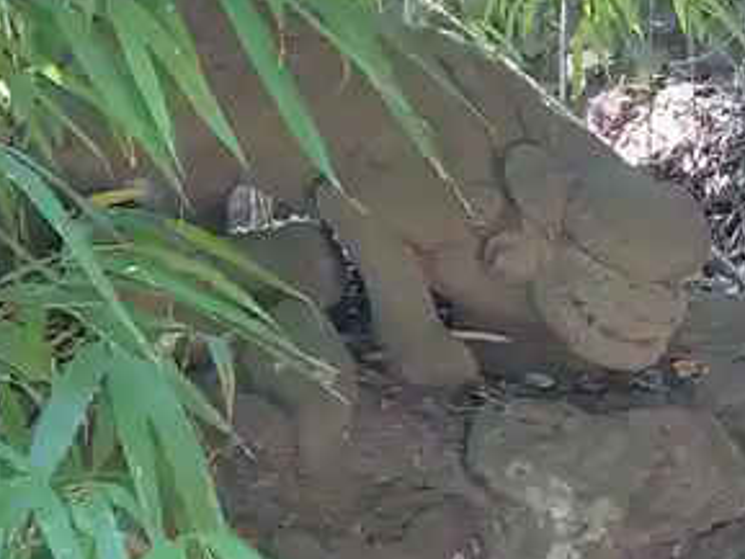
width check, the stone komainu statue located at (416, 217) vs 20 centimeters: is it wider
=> yes
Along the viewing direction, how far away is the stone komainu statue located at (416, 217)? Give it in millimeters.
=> approximately 3145 millimeters
